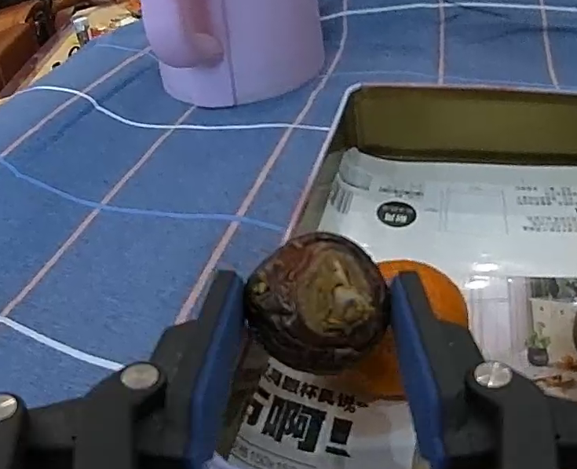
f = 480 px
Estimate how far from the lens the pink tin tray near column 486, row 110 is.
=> Depth: 22.4 centimetres.
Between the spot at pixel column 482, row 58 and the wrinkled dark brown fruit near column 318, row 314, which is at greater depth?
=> The spot at pixel column 482, row 58, by depth.
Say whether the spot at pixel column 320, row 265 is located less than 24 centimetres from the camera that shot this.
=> yep
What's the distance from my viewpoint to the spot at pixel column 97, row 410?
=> I'd say 7.2 centimetres.
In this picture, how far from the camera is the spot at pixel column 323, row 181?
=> Estimated at 19.6 centimetres.
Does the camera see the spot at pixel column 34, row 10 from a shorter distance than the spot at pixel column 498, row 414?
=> nope
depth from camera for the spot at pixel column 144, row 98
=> It's roughly 35.5 centimetres from the lens.
